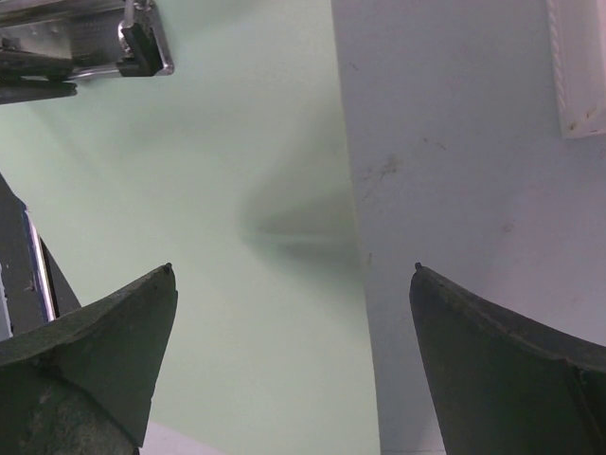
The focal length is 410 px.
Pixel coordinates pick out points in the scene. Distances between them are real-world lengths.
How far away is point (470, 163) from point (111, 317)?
0.628ft

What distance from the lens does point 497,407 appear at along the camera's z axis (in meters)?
0.09

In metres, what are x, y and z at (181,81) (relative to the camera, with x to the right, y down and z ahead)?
(-0.040, -0.048, 0.135)

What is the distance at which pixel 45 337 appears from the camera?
8.1 cm

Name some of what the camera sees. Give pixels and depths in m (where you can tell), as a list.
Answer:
- desk [507, 190]: 0.213 m
- green clipboard [204, 218]

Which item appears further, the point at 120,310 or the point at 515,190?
the point at 515,190

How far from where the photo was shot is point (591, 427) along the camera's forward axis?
0.06 metres

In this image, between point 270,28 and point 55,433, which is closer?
point 55,433

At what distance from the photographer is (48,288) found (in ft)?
1.27

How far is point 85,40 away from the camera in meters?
0.14

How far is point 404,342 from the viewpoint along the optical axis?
244mm

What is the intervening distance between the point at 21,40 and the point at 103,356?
0.13 metres

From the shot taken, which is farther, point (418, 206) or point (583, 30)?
point (418, 206)

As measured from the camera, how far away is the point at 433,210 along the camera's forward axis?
0.23m

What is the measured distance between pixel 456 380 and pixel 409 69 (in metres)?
0.18

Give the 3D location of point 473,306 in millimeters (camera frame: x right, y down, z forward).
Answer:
(43, 20, 102)

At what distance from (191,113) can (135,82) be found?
0.95 inches

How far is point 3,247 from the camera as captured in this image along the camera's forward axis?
41.0cm
